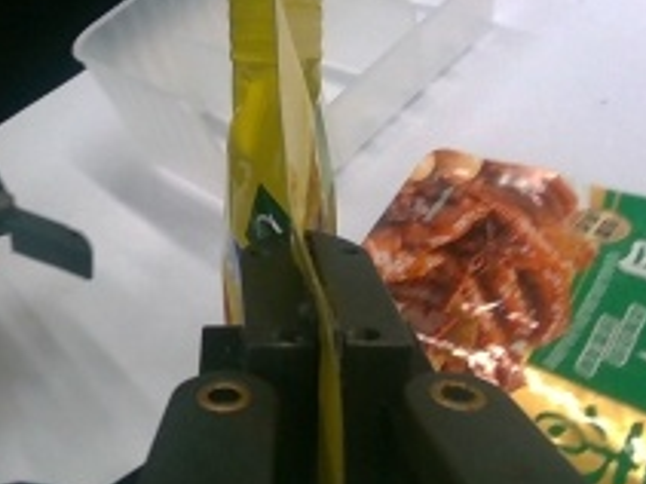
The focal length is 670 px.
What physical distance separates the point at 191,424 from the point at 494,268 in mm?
249

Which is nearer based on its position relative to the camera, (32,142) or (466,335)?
(466,335)

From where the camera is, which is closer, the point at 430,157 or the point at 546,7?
the point at 430,157

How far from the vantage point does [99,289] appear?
0.36 metres

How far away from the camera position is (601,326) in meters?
0.27

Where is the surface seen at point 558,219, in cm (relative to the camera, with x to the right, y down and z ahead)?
(10.3, -1.0, 31.2)

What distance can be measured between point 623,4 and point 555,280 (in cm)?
22.5

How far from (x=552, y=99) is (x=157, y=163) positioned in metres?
0.23

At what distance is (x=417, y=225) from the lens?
1.085ft

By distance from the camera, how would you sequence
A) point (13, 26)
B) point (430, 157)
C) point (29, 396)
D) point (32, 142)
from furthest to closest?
point (13, 26) → point (32, 142) → point (430, 157) → point (29, 396)

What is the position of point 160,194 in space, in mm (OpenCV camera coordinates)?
(-101, -29, 403)

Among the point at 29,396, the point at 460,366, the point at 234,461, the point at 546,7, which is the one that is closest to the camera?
the point at 234,461

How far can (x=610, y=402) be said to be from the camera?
25.1cm

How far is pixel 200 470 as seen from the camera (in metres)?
0.06

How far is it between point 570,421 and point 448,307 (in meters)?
0.07

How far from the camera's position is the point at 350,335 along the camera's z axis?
8.0cm

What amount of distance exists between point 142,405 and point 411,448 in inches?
10.20

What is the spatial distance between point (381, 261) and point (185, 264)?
0.357ft

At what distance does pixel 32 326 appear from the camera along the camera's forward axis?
13.91 inches

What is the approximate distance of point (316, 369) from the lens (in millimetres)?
81

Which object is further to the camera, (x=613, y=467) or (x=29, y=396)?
(x=29, y=396)

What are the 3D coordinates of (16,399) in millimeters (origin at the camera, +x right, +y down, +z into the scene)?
(-156, 81, 322)

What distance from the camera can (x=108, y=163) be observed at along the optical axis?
1.434 feet
